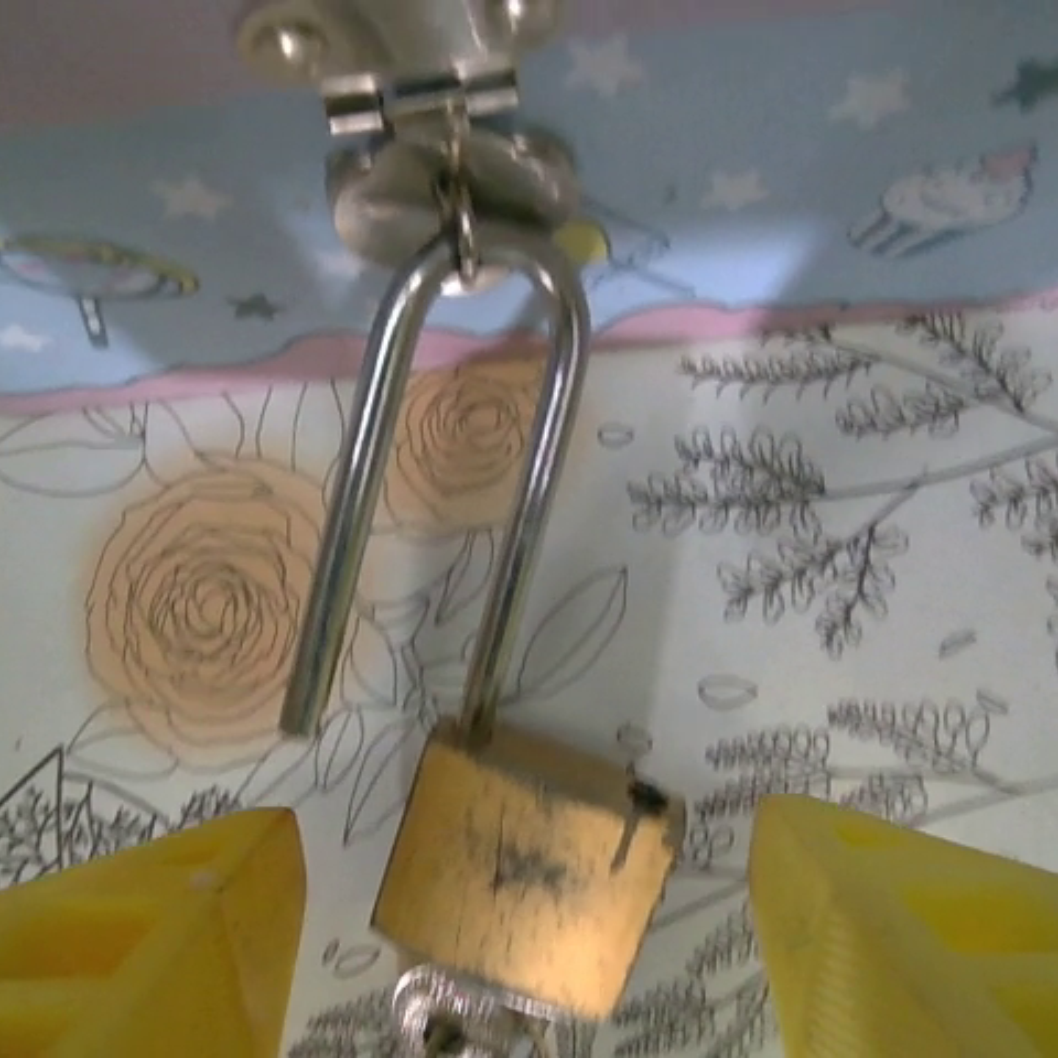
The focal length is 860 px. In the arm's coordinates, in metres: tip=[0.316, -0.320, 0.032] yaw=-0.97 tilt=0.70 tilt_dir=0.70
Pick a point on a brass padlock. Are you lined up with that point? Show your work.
Brass padlock: pixel (523, 882)
Going straight down, the gripper lands at: (526, 844)
Gap right in the image ≈ 0.000 m
Gap up in the image ≈ -0.004 m
Image right, in the arm's axes = (cos(yaw), sin(yaw)) = (cos(-0.97), sin(-0.97)) = (0.565, -0.825)
Image up, in the arm's axes = (-sin(yaw), cos(yaw)) = (0.825, 0.565)
Move = gap right · image right + gap up · image up = 0.000 · (0.565, -0.825) + (-0.004) · (0.825, 0.565) = (-0.003, -0.002) m
Goal = tip + move = (0.316, -0.320) + (-0.003, -0.002) = (0.313, -0.322) m
Distance to move = √((-0.003)² + (-0.002)²) = 0.004 m
Lined up (within 0.02 m)? 0.004 < 0.02, so yes
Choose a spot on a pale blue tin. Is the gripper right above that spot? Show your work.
Pale blue tin: pixel (856, 223)
Going straight down, the gripper lands at: (526, 844)
Gap right in the image ≈ 0.038 m
Gap up in the image ≈ 0.065 m
Image right, in the arm's axes = (cos(yaw), sin(yaw)) = (cos(-0.97), sin(-0.97)) = (0.565, -0.825)
Image up, in the arm's axes = (-sin(yaw), cos(yaw)) = (0.825, 0.565)
Move = gap right · image right + gap up · image up = 0.038 · (0.565, -0.825) + 0.065 · (0.825, 0.565) = (0.075, 0.005) m
Goal = tip + move = (0.316, -0.320) + (0.075, 0.005) = (0.391, -0.315) m
Distance to move = √(0.075² + 0.005²) = 0.075 m
Lined up (within 0.02 m)? 0.075 ≥ 0.02, so no
